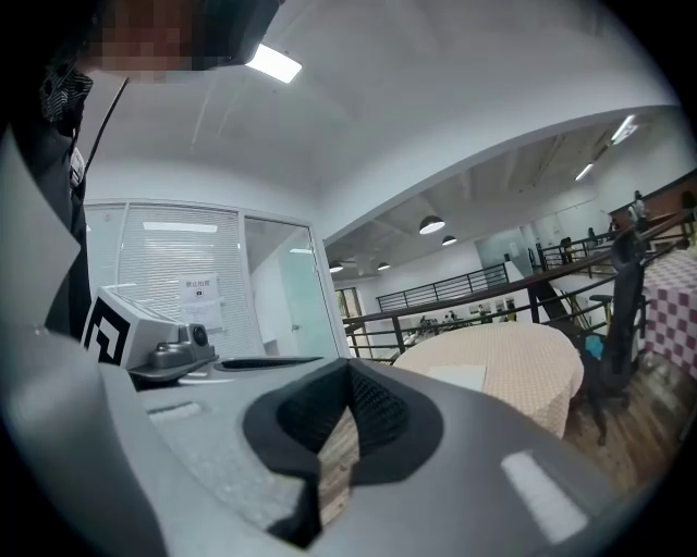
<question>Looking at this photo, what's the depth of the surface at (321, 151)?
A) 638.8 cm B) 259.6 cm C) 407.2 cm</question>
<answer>B</answer>
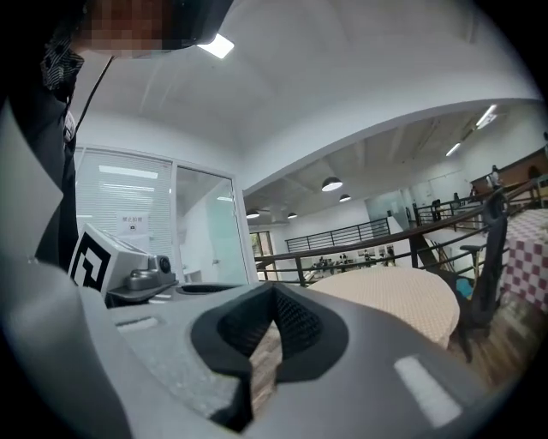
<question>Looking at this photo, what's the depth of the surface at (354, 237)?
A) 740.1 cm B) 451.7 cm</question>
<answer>A</answer>
